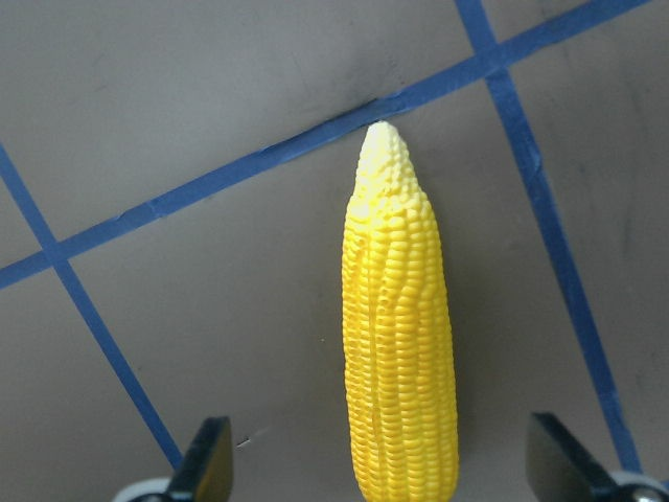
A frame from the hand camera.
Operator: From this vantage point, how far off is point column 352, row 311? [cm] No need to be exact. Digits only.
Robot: 21
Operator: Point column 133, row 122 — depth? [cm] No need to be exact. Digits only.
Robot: 23
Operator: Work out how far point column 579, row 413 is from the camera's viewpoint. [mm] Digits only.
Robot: 250
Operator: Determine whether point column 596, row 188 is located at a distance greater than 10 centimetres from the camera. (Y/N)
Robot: Y.
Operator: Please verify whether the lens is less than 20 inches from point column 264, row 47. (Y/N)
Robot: Y.
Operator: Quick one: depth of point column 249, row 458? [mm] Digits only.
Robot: 280
